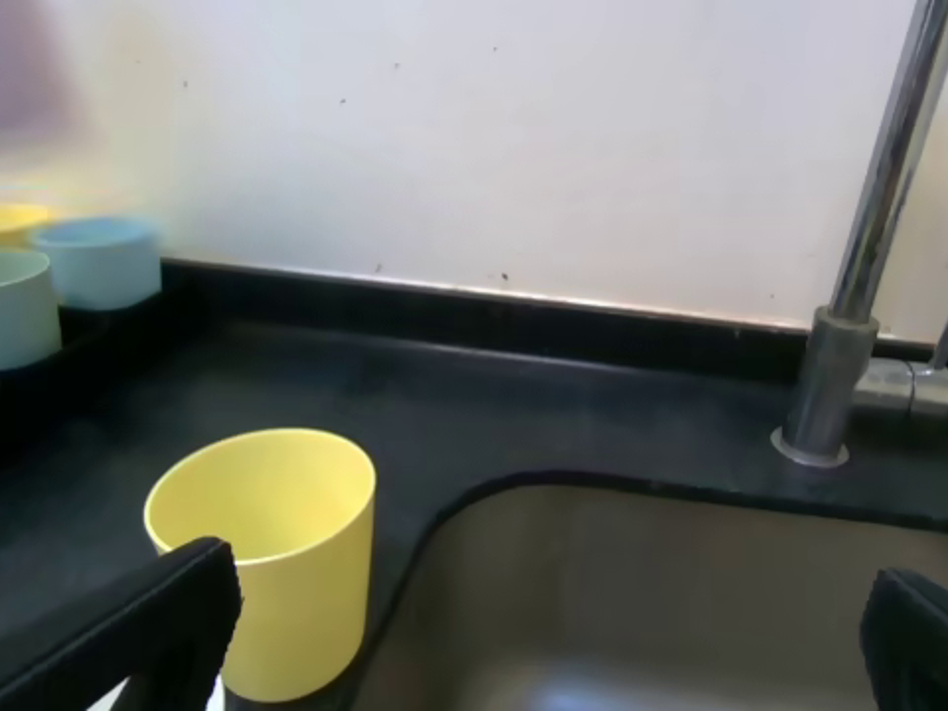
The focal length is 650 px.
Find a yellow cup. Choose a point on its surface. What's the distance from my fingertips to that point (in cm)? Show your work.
Where the fingertips would meet: at (552, 591), depth ≈ 9.7 cm
Yellow cup: at (269, 490), depth ≈ 27.3 cm
Ahead = object depth - fingertip depth = 27.3 - 9.7 = 17.6 cm
Right of the fingertips ≈ -11.9 cm
Down from the fingertips ≈ 2.0 cm
Total distance = sqrt(ahead^2 + right^2 + down^2) = sqrt(17.6^2 + (-11.9)^2 + 2.0^2) = 21.3 cm
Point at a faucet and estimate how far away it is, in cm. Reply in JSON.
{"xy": [850, 382], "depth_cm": 38.1}
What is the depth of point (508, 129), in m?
0.45
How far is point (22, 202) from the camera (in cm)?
52.3
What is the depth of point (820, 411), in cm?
39.3
